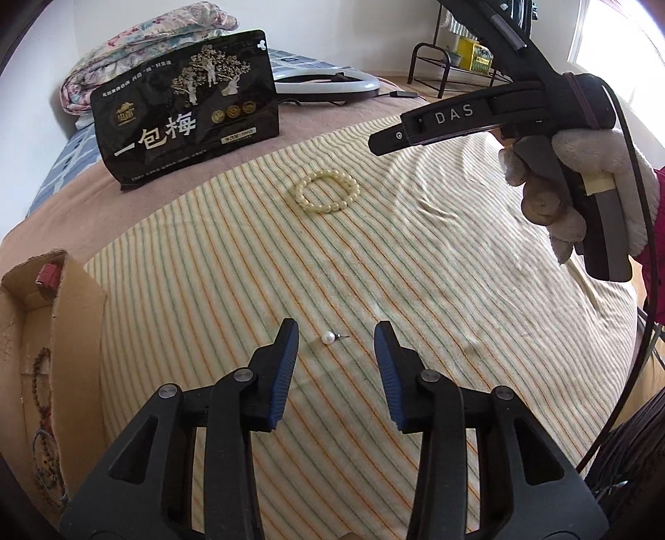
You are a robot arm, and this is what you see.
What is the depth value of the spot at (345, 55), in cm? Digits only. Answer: 138.1
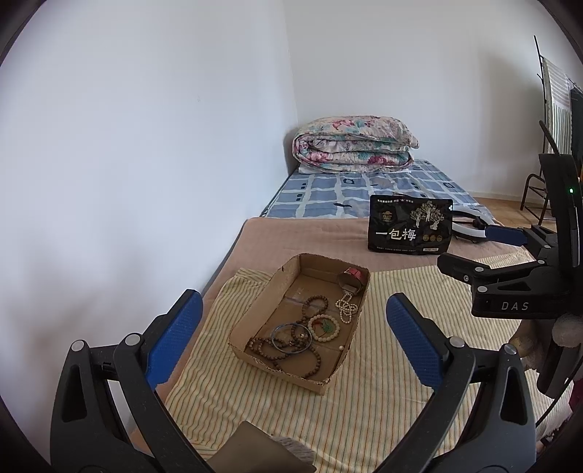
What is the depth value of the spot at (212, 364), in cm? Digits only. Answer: 33.1
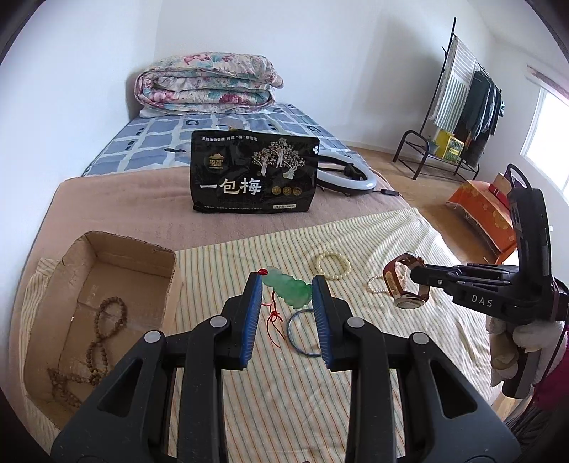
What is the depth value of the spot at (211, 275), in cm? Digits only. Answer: 29.8
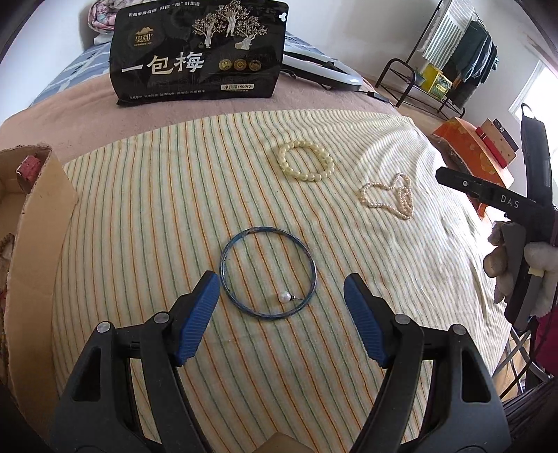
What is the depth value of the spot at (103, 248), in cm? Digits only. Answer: 12.2
